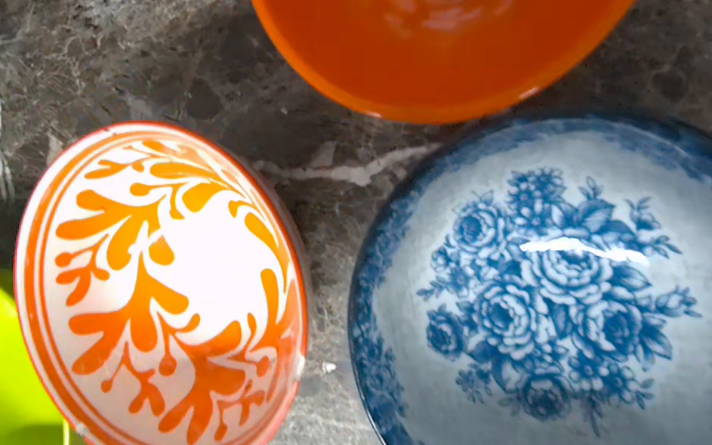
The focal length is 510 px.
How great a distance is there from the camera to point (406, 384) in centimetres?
17.0

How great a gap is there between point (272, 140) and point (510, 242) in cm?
10.1

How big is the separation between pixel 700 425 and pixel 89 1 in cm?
27.5

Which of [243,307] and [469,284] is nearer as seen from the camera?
[469,284]

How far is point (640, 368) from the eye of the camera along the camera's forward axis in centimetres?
17.6

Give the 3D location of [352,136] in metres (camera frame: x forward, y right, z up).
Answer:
(0.204, -0.002, 0.033)

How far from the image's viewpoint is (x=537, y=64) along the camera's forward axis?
0.442 feet

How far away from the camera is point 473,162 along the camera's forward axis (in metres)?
0.154

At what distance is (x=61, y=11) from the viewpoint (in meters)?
0.226

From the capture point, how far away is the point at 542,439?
0.584ft

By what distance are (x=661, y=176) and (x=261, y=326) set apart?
143 millimetres

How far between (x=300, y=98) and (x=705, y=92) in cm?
14.1

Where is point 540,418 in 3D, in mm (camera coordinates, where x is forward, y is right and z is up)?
(182, 61, -61)

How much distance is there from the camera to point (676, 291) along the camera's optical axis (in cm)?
16.9

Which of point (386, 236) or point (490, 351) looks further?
point (490, 351)

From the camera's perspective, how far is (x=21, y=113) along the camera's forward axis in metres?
0.239

